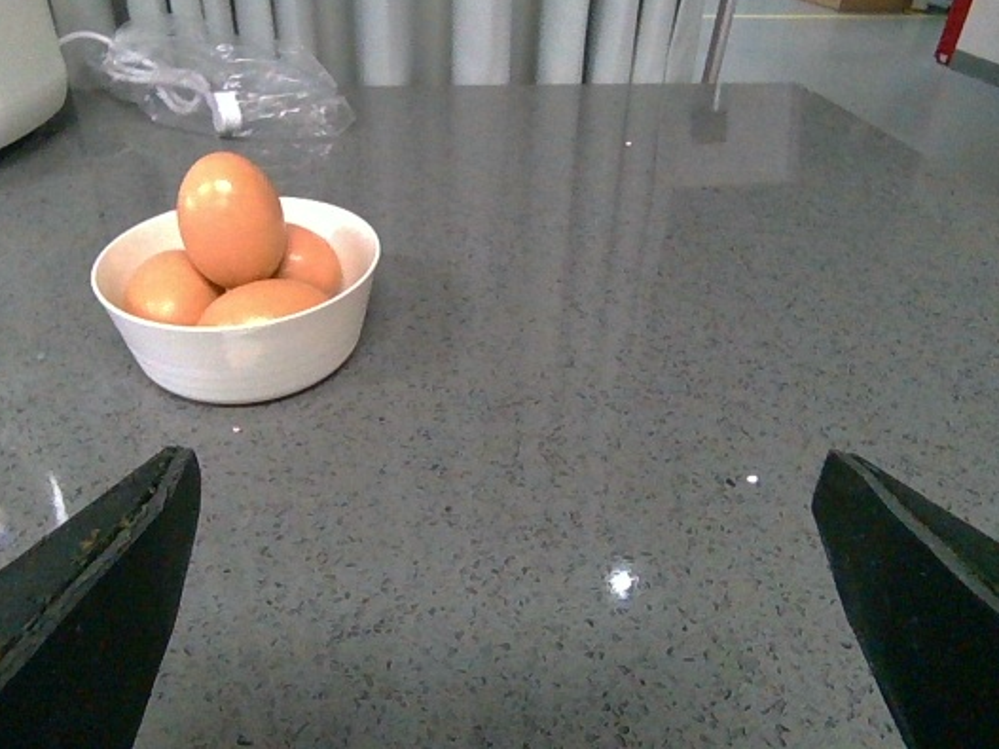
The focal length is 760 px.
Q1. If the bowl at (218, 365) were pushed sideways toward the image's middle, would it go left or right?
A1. right

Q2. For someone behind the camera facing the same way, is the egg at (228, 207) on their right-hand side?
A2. no

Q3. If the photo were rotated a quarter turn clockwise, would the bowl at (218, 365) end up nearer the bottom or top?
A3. top

